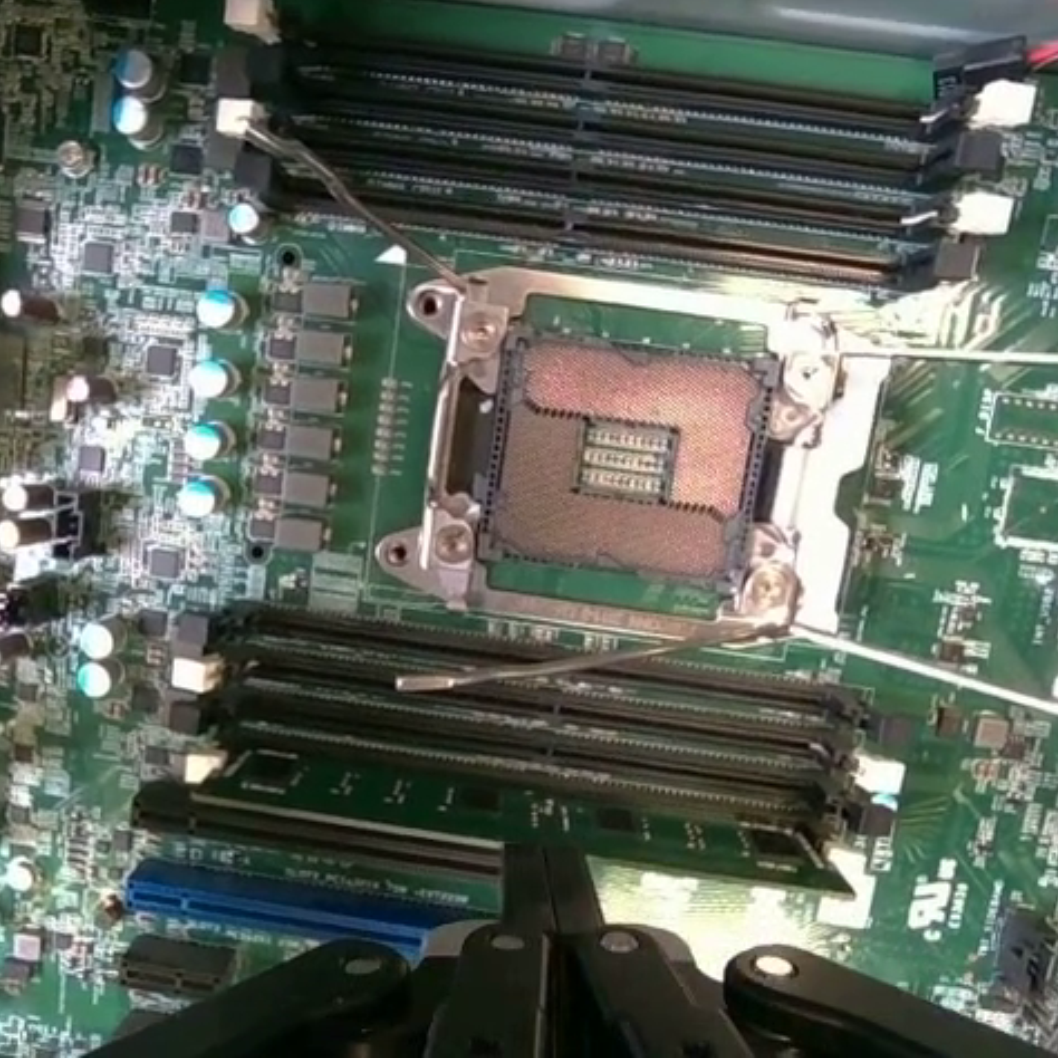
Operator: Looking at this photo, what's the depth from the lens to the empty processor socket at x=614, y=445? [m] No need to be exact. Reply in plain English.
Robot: The z-distance from the camera to the empty processor socket at x=614, y=445 is 0.20 m.
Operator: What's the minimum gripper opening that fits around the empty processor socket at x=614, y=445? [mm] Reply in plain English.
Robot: The width of the empty processor socket at x=614, y=445 is 57 mm.
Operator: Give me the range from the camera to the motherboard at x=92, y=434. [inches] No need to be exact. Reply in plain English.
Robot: The distance from the camera to the motherboard at x=92, y=434 is 8 in.
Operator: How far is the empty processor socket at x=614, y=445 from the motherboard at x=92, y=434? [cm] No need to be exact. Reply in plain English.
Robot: From the empty processor socket at x=614, y=445 to the motherboard at x=92, y=434 it is 12 cm.
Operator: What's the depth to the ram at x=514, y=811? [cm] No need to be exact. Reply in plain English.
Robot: The estimated depth of the ram at x=514, y=811 from the camera is 19 cm.
